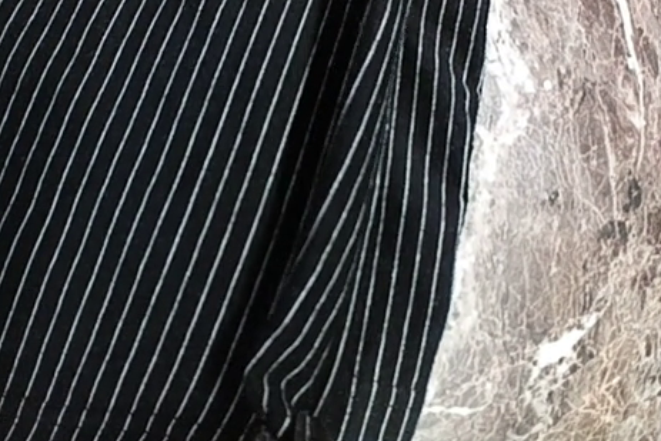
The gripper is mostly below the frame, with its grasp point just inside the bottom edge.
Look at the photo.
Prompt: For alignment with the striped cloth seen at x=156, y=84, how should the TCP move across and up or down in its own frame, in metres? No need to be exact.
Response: Shift 0.03 metres left and 0.06 metres up.

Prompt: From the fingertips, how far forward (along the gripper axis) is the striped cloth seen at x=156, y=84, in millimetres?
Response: Close to 51 millimetres.

